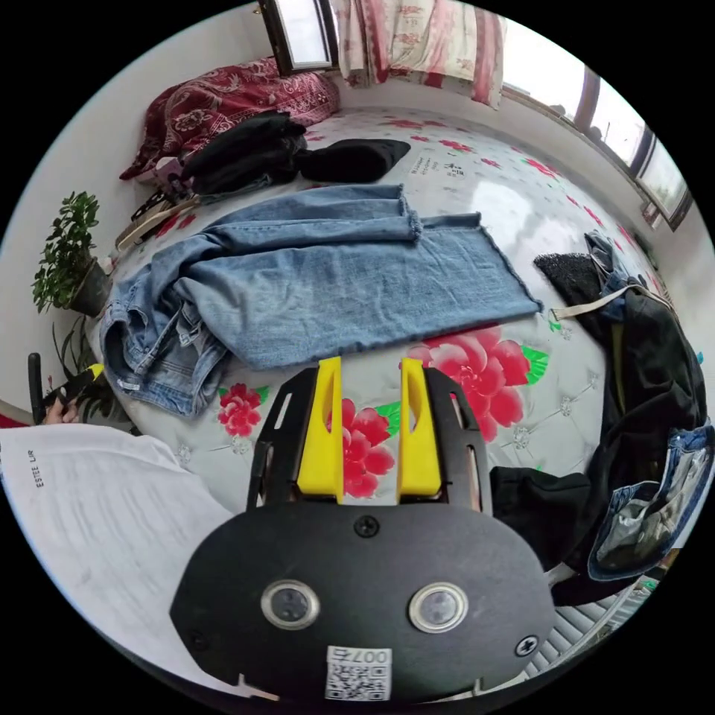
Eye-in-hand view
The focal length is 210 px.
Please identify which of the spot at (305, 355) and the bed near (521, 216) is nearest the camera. spot at (305, 355)
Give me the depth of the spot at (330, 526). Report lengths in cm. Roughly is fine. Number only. 4
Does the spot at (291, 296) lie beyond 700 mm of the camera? No.
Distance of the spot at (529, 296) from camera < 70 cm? Yes.
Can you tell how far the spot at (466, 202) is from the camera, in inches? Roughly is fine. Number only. 17
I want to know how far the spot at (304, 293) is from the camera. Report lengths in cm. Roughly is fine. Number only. 34
